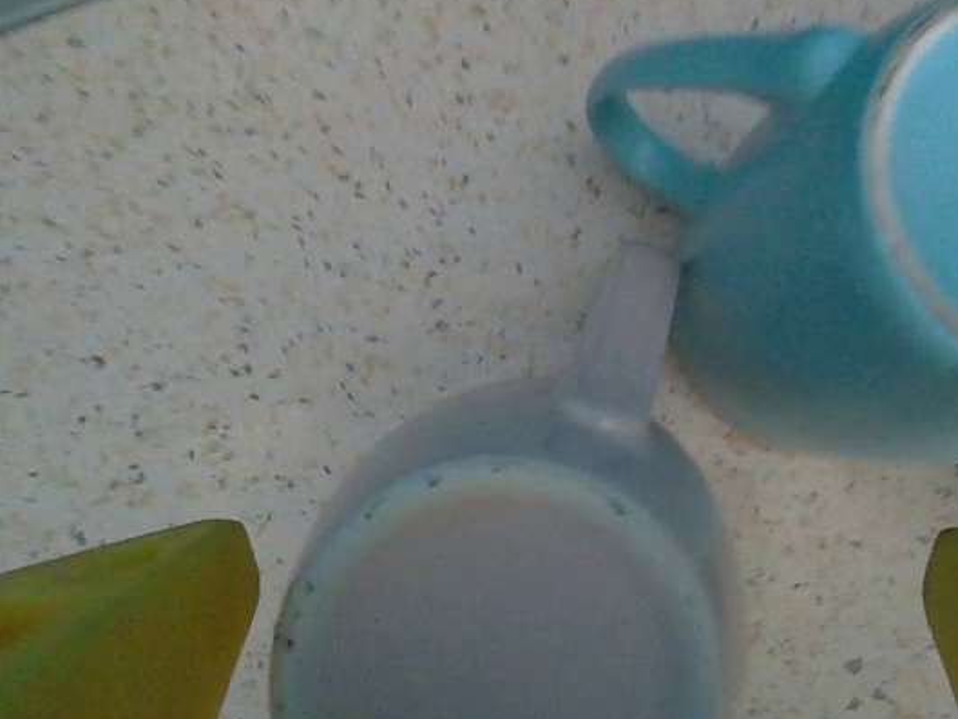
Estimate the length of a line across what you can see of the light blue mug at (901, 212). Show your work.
Physical size ≈ 6.7 cm
Opposite edges: (868, 37), (948, 460)
Size in the image = √((948 − 868)² + (460 − 37)²) = 430 px
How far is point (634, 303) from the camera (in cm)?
12.8
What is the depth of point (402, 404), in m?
0.187
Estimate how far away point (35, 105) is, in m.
0.204
